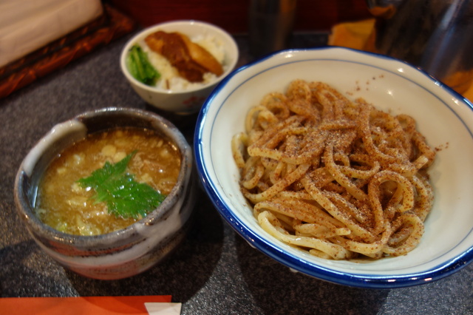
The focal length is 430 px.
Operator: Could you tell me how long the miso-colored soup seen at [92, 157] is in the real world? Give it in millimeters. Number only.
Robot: 109
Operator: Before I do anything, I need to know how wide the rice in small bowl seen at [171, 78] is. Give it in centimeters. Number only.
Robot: 10.1
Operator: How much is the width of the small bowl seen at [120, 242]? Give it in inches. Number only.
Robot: 4.3
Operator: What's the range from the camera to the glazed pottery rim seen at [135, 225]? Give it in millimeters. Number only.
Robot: 249
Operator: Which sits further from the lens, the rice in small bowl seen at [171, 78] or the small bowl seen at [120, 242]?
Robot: rice in small bowl
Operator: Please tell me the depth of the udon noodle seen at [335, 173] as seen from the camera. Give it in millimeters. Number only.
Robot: 283
